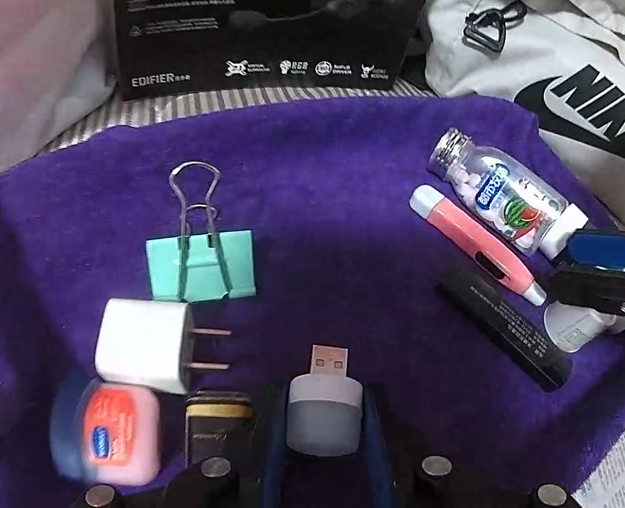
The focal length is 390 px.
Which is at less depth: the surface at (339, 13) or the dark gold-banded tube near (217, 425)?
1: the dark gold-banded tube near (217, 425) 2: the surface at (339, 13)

1

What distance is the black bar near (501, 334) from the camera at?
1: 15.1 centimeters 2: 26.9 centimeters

1

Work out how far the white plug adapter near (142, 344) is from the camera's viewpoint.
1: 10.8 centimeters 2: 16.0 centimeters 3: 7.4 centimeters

1

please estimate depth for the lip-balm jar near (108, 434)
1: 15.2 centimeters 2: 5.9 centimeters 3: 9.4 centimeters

3

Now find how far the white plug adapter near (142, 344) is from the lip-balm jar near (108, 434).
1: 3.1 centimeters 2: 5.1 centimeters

1

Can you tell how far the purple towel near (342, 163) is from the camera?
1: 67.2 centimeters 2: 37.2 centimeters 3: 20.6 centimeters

3

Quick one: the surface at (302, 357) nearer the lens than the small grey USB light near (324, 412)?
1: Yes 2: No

2

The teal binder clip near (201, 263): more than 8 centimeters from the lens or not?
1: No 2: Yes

2

